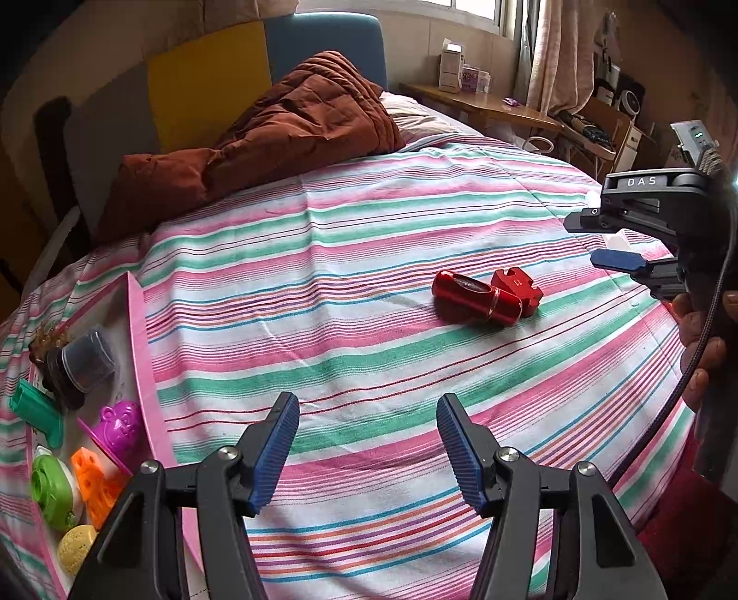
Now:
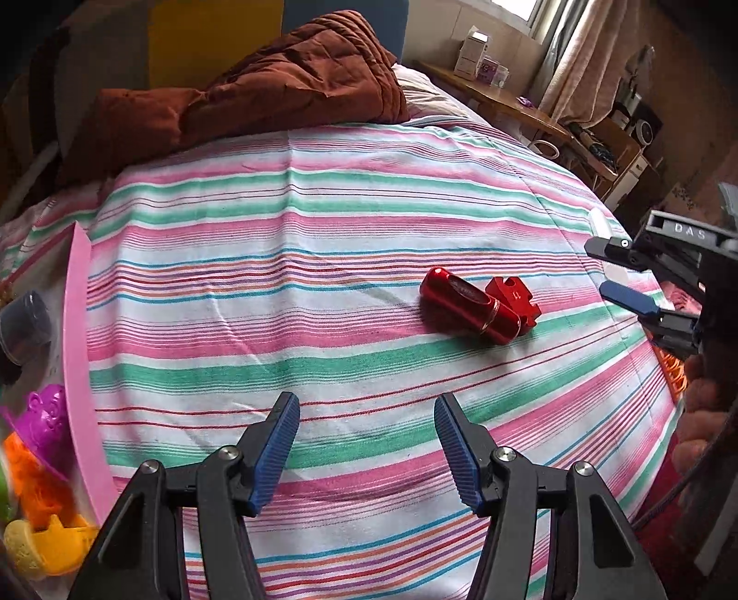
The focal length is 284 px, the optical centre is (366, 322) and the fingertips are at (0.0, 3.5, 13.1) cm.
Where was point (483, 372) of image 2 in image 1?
[496, 351]
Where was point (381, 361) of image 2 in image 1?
[407, 352]
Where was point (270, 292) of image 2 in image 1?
[309, 310]
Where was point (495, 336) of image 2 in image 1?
[502, 319]
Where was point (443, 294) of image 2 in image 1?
[450, 291]
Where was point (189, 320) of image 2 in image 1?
[243, 340]
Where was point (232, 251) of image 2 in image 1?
[272, 282]
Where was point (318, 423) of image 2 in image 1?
[359, 405]
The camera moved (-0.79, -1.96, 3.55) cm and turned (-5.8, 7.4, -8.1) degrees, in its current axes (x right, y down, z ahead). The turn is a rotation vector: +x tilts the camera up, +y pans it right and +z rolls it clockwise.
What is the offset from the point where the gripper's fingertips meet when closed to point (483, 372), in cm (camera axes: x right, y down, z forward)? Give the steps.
Same point in image 1: (496, 351)
Lens distortion: small
With the camera's turn undone = (496, 351) rotated by (5.8, -7.4, 8.1) degrees = (450, 336)
Parallax in y = 336 - 372 = -36 px
Pixels from centre = 336 - 322 = 14 px
Depth = (focal length * move down - pixels from centre * move ahead) / parallax = (284 * (-1.96) - 14 * 3.55) / (-36) = (-556.64 - 49.7) / (-36) = -606.34 / (-36) = 16.8 cm
Right of the camera ≈ 7.4 cm
Down from the camera ≈ 3.2 cm
From the fingertips = (right, down, depth) - fingertips = (7.4, 3.2, 16.8) - (0.0, 3.5, 13.1) = (7.4, -0.3, 3.7) cm
Would the fingertips close on that exact spot? no
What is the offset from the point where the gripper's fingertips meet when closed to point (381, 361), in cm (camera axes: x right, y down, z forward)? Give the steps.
Same point in image 1: (407, 352)
Lens distortion: small
With the camera's turn undone = (407, 352) rotated by (5.8, -7.4, 8.1) degrees = (367, 326)
Parallax in y = 326 - 361 = -35 px
Pixels from centre = 326 - 322 = 4 px
Depth = (focal length * move down - pixels from centre * move ahead) / parallax = (284 * (-1.96) - 4 * 3.55) / (-35) = (-556.64 - 14.2) / (-35) = -570.84 / (-35) = 16.3 cm
Right of the camera = (x - centre x) * depth / focal length = (381 - 366) * 16.3 / 284 = 0.9 cm
Down from the camera = (y - centre y) * depth / focal length = (361 - 322) * 16.3 / 284 = 2.2 cm
From the fingertips = (right, down, depth) - fingertips = (0.9, 2.2, 16.3) - (0.0, 3.5, 13.1) = (0.9, -1.3, 3.2) cm
Would the fingertips close on that exact spot? no
